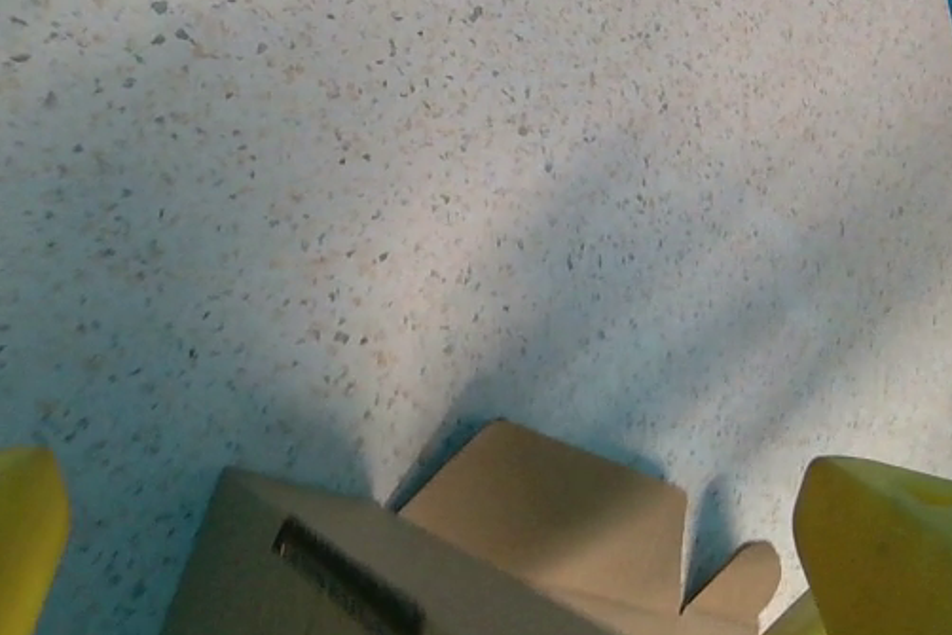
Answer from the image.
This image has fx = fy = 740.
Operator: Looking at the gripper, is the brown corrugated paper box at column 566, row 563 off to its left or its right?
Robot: right
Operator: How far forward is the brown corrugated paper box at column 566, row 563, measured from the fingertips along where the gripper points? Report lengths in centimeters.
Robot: 11.4
